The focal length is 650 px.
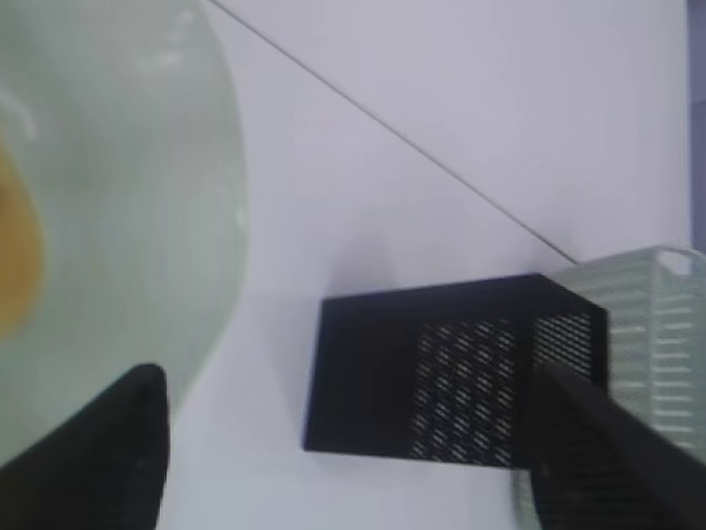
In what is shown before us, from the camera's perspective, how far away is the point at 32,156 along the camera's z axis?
19.7 cm

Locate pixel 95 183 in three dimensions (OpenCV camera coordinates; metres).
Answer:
(-0.083, -0.026, 0.210)

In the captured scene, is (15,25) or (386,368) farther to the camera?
(386,368)

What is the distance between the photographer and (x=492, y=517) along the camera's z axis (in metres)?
0.411

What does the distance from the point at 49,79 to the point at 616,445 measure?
187 millimetres

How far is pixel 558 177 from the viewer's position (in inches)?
21.13

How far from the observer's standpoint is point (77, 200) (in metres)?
0.206

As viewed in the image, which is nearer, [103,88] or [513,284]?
[103,88]

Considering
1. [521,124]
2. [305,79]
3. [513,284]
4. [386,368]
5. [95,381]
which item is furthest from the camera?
[521,124]

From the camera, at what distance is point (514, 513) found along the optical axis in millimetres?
428

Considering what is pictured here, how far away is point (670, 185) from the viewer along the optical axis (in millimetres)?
817

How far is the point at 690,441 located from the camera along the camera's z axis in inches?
19.50

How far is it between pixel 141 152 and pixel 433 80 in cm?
22.5

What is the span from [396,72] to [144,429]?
29.9cm

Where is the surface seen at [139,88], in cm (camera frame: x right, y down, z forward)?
(-7.3, -6.0, 22.1)

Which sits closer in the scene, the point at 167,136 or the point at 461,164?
the point at 167,136

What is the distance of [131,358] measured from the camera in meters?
0.224

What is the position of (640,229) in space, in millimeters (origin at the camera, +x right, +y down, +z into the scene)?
(300, -37, 697)

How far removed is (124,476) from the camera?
3.89 inches

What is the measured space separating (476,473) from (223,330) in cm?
21.2

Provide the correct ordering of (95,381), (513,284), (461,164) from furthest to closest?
(461,164) → (513,284) → (95,381)

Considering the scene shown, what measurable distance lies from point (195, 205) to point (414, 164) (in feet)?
0.544

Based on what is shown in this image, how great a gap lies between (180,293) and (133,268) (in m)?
0.023
